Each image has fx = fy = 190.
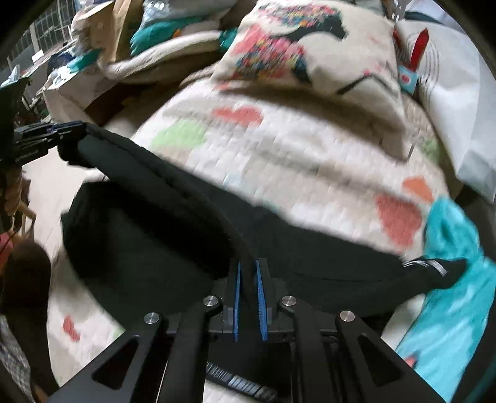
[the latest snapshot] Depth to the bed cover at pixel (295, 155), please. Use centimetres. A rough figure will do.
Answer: 25 cm
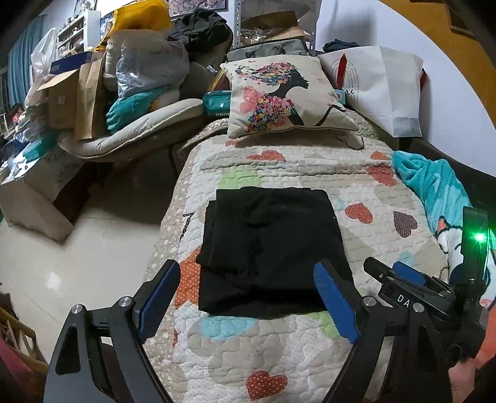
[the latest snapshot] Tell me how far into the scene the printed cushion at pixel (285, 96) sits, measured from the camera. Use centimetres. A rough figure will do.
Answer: 44 cm
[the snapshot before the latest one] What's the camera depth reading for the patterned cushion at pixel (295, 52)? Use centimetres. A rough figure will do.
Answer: 23 cm
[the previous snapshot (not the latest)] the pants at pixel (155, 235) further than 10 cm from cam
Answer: yes
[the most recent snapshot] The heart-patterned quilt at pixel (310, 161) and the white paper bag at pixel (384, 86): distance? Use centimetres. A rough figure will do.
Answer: 42 cm
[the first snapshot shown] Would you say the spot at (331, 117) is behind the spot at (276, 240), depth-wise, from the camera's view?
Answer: yes
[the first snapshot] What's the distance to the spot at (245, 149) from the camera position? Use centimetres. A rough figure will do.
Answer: 27 cm
